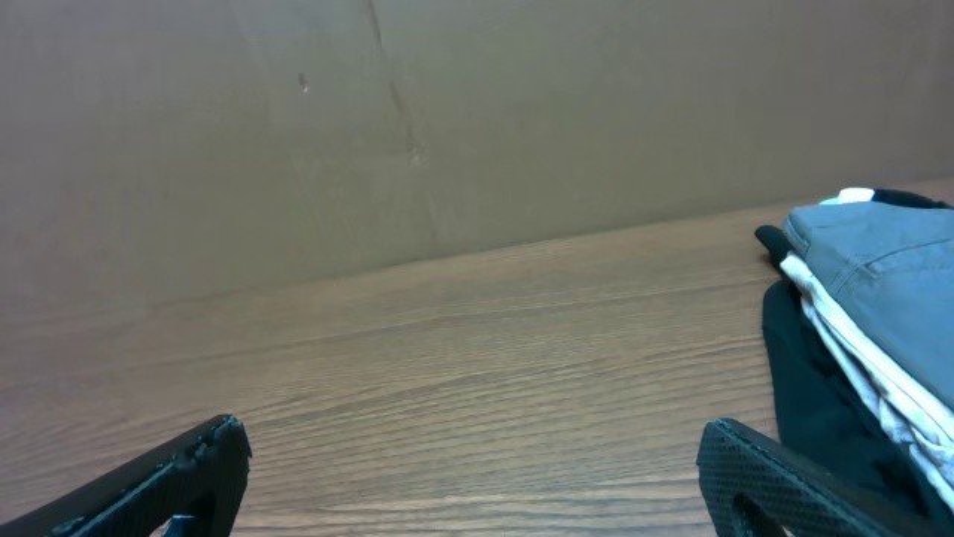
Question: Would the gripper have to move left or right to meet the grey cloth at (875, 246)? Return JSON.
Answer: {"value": "right"}

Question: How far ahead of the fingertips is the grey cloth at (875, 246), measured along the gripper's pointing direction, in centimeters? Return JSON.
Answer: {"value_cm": 23.4}

